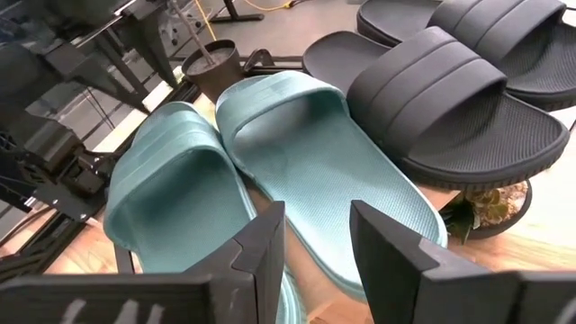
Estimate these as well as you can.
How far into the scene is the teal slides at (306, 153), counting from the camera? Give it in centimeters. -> Along the camera's viewing axis, the teal slides at (306, 153) is 23.4 cm out.
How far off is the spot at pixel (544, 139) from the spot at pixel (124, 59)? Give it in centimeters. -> In the real scene, the spot at pixel (124, 59) and the spot at pixel (544, 139) are separated by 36.3 cm, point to point.
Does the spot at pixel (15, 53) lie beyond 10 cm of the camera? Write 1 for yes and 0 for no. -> 1
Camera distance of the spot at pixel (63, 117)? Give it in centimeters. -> The spot at pixel (63, 117) is at a depth of 286.0 cm.
